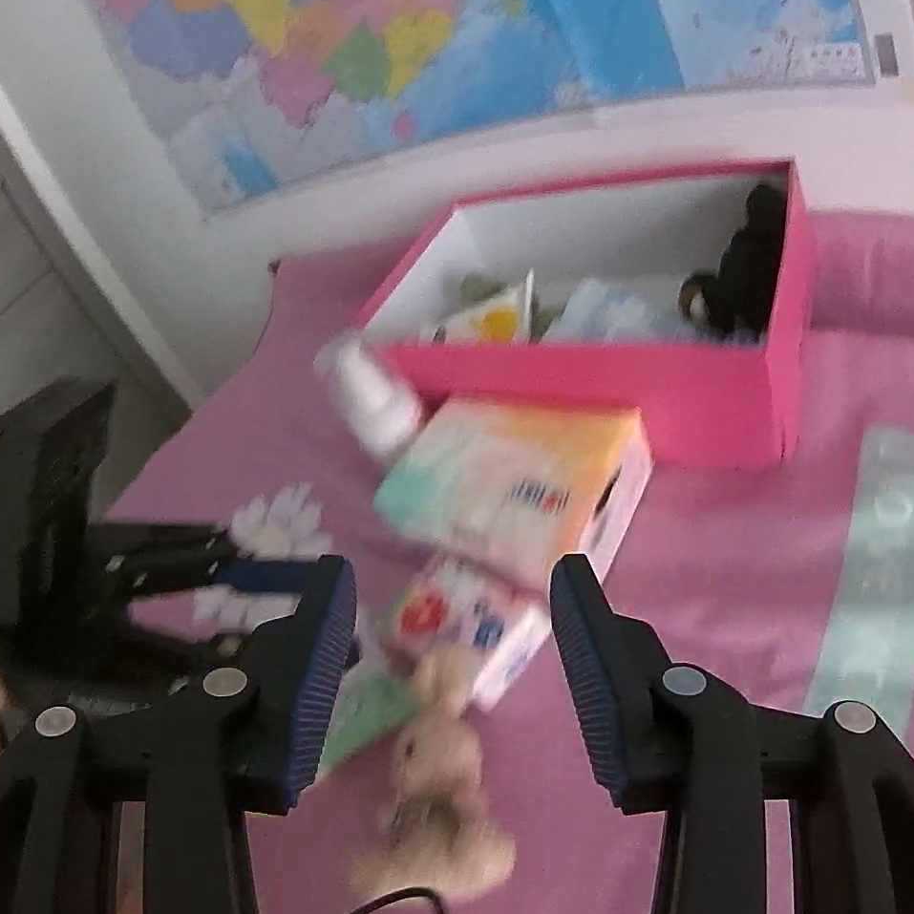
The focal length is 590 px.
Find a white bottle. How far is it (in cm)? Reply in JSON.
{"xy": [379, 405], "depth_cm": 34.3}
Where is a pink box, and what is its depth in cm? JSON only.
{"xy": [713, 405], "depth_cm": 25.7}
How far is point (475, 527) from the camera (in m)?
0.28
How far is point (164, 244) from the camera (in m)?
1.03
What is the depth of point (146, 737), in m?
0.07
